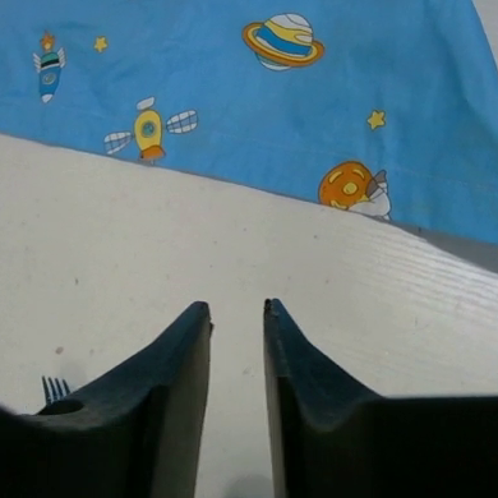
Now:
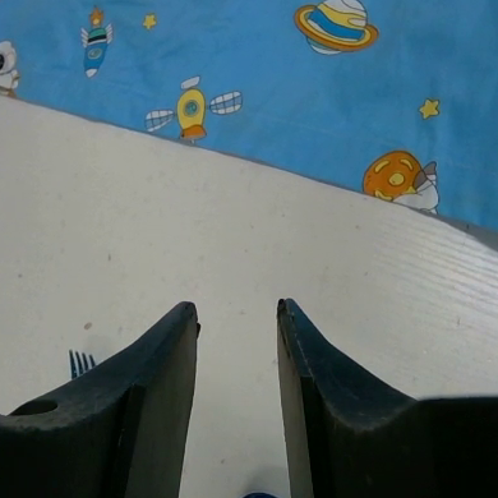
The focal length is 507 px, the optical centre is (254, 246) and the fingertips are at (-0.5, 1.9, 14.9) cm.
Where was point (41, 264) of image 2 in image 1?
[8, 293]
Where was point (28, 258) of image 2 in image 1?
out of view
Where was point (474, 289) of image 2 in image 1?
[429, 289]
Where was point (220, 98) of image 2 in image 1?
[176, 118]
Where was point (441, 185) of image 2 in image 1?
[392, 192]
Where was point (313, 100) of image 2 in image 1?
[267, 115]
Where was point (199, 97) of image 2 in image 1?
[156, 118]
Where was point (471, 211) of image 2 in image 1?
[421, 215]
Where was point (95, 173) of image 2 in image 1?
[57, 198]
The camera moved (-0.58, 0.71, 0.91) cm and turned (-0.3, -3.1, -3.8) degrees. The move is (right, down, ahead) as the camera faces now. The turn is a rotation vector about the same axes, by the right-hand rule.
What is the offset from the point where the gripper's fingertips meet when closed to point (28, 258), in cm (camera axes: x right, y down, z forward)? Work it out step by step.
In image 1: out of view, so can't triangulate
Depth ≈ 35.5 cm
Right of the camera = (x - centre x) · depth / focal length = (28 - 254) · 35.5 / 507 = -15.8 cm
Down from the camera = (y - centre y) · depth / focal length = (258 - 246) · 35.5 / 507 = 0.8 cm
Offset = (right, down, depth) - fingertips = (-15.8, 0.8, 35.5) - (-0.5, 1.9, 14.9) = (-15.3, -1.1, 20.6) cm
Would closing now pinch that exact spot? no
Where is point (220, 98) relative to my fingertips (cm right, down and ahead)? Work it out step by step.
In image 1: (176, 118)
Lens distortion: small
Corrected for the turn = (176, 118) rotated by (0.3, 3.1, 3.8) degrees = (212, 112)
Shift in y = 112 - 98 = 14 px
Pixels from centre = 112 - 246 = -134 px
Depth = (focal length · move down - pixels from centre · move ahead) / shift = (507 · 0.71 - (-134) · 0.91) / 14 = (359.97 - (-121.94)) / 14 = 481.91 / 14 = 34.4 cm
Right of the camera = (x - centre x) · depth / focal length = (220 - 254) · 34.4 / 507 = -2.3 cm
Down from the camera = (y - centre y) · depth / focal length = (98 - 246) · 34.4 / 507 = -10.0 cm
Offset = (right, down, depth) - fingertips = (-2.3, -10.0, 34.4) - (-0.5, 1.9, 14.9) = (-1.8, -11.9, 19.5) cm
Would closing now pinch that exact spot? no
